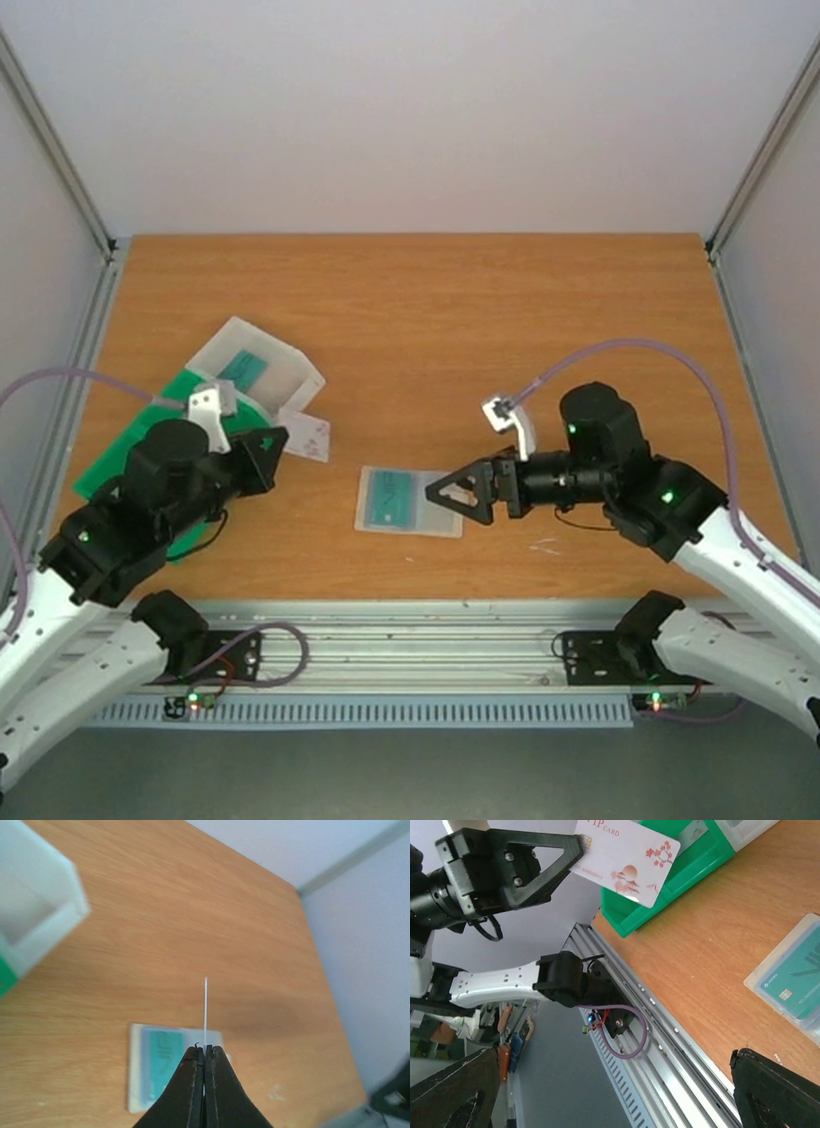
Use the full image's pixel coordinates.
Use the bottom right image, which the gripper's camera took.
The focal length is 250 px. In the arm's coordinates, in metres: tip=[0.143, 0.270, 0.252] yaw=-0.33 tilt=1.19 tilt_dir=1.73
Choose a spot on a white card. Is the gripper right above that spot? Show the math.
White card: at (628, 858)
Going straight down, the gripper lands at: (813, 1092)
Gap right in the image ~ -0.018 m
Gap up in the image ~ 0.161 m
Image right, in the arm's axes = (cos(yaw), sin(yaw)) = (cos(-0.33), sin(-0.33)) = (0.946, -0.324)
Image up, in the arm's axes = (-sin(yaw), cos(yaw)) = (0.324, 0.946)
Move = gap right * image right + gap up * image up = -0.018 * (0.946, -0.324) + 0.161 * (0.324, 0.946) = (0.035, 0.158) m
Goal = tip + move = (0.143, 0.270) + (0.035, 0.158) = (0.178, 0.428) m
Distance to move = sqrt(0.035**2 + 0.158**2) = 0.162 m
Lined up (within 0.02 m)? 0.162 >= 0.02, so no
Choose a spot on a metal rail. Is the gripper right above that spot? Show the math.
Metal rail: at (666, 1032)
Going straight down, the gripper lands at: (813, 1092)
Gap right in the image ~ -0.167 m
Gap up in the image ~ 0.093 m
Image right, in the arm's axes = (cos(yaw), sin(yaw)) = (cos(-0.33), sin(-0.33)) = (0.946, -0.324)
Image up, in the arm's axes = (-sin(yaw), cos(yaw)) = (0.324, 0.946)
Move = gap right * image right + gap up * image up = -0.167 * (0.946, -0.324) + 0.093 * (0.324, 0.946) = (-0.128, 0.142) m
Goal = tip + move = (0.143, 0.270) + (-0.128, 0.142) = (0.015, 0.412) m
Distance to move = sqrt((-0.128)**2 + 0.142**2) = 0.191 m
Lined up (within 0.02 m)? 0.191 >= 0.02, so no
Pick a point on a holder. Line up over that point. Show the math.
Holder: at (794, 981)
Going straight down, the gripper lands at: (813, 1092)
Gap right in the image ~ 0.021 m, after correcting for the viewing angle (in raw pixels, the point is left of the landing spot)
Gap up in the image ~ 0.102 m
Image right, in the arm's axes = (cos(yaw), sin(yaw)) = (cos(-0.33), sin(-0.33)) = (0.946, -0.324)
Image up, in the arm's axes = (-sin(yaw), cos(yaw)) = (0.324, 0.946)
Move = gap right * image right + gap up * image up = 0.021 * (0.946, -0.324) + 0.102 * (0.324, 0.946) = (0.053, 0.090) m
Goal = tip + move = (0.143, 0.270) + (0.053, 0.090) = (0.196, 0.360) m
Distance to move = sqrt(0.053**2 + 0.090**2) = 0.104 m
Lined up before the move (within 0.02 m)? 0.104 >= 0.02, so no
